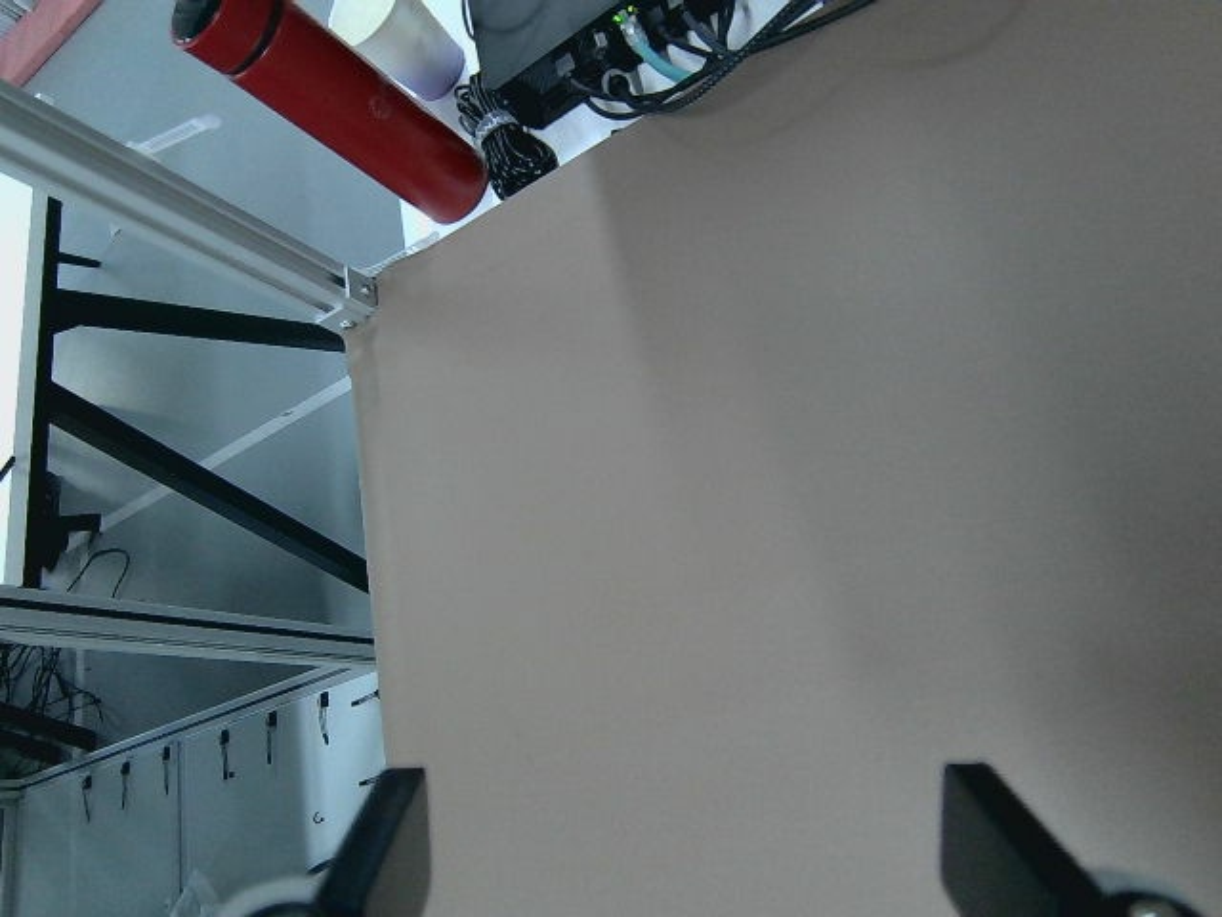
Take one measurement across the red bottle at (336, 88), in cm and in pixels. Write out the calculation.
Real size ~ 5.8 cm
Endpoints: (308, 131), (358, 57)
Size in the image = sqrt((358 - 308)**2 + (131 - 57)**2) = 89 px
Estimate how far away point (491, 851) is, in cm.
45.4
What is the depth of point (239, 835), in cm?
148.2
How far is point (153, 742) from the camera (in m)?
1.66
